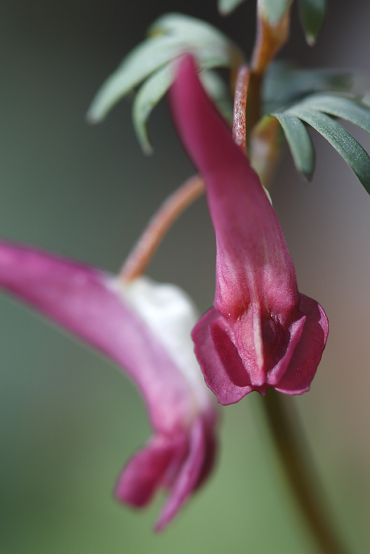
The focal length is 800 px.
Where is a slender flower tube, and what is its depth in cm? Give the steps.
Location: (245, 268)
Endpoints: (188, 56), (277, 389)
Apparent size = sqrt((277 - 188)^2 + (389 - 56)^2) = 345 px
Physical size ≈ 1.8 cm
Depth = focal length * physical size / apparent size = 800 * 1.8 / 345 = 4.2 cm
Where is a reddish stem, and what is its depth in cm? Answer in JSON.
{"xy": [240, 106], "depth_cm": 4.2}
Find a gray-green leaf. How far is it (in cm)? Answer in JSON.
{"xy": [133, 73], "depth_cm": 5.2}
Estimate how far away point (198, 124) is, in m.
0.037
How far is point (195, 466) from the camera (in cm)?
5.4
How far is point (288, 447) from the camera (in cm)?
5.8
